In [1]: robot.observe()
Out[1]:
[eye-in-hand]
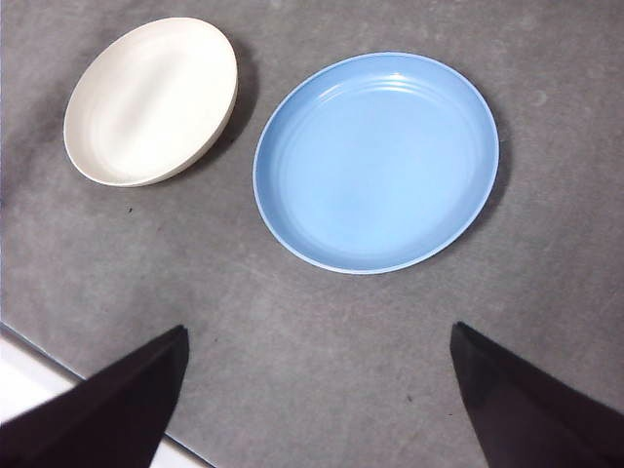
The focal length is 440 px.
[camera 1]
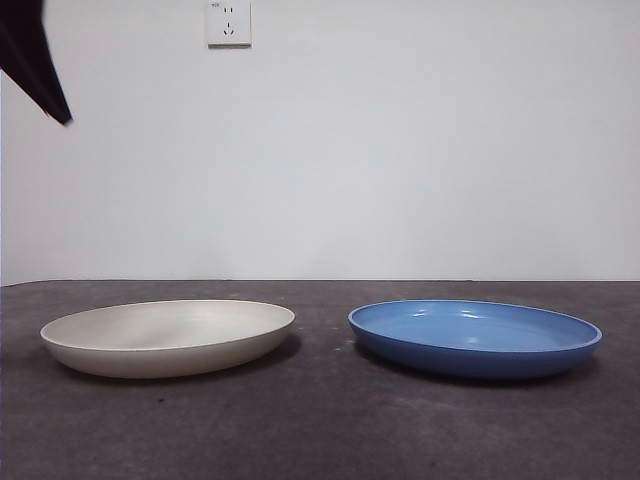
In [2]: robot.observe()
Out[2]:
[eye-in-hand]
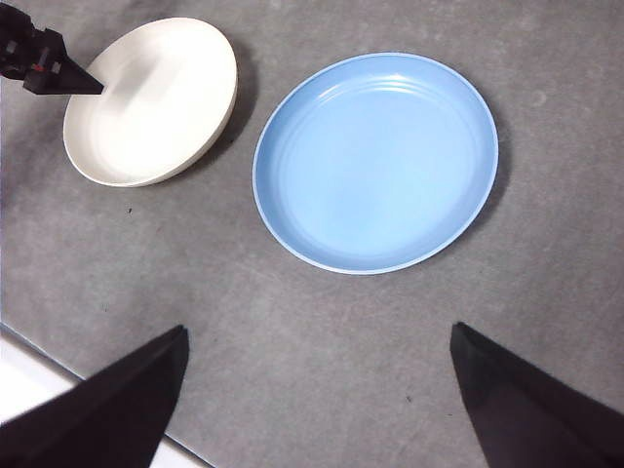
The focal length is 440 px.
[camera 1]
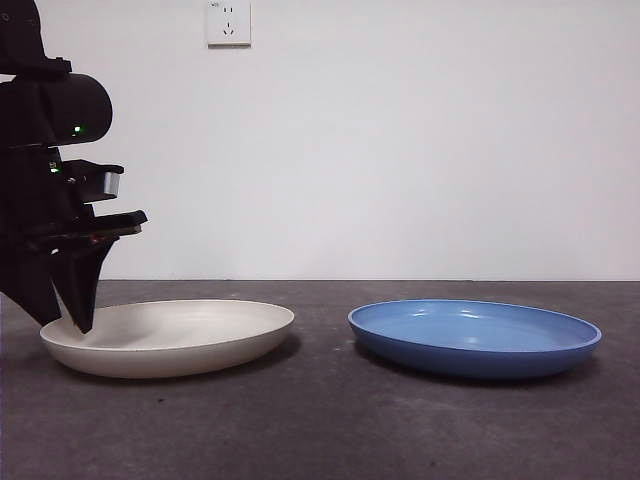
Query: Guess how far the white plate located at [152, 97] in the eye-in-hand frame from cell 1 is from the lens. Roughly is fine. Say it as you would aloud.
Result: Forty-seven centimetres.
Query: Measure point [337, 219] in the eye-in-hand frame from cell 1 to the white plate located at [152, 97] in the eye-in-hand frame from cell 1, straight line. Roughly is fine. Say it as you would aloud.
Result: Twenty-six centimetres.
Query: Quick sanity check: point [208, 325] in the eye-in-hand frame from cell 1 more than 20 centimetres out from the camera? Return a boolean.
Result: True
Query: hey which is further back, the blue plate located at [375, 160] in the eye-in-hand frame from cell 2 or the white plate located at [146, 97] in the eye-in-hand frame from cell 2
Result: The white plate.
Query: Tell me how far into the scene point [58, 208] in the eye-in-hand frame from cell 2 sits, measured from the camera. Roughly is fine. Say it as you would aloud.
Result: Forty-seven centimetres.
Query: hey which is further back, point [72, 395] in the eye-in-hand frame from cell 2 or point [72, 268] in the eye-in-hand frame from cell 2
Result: Point [72, 268] in the eye-in-hand frame from cell 2.
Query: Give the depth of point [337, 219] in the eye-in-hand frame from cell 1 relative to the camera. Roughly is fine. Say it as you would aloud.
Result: Thirty-seven centimetres.
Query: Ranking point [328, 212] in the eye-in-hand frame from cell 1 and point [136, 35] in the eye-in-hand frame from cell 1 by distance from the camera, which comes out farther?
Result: Point [136, 35] in the eye-in-hand frame from cell 1.
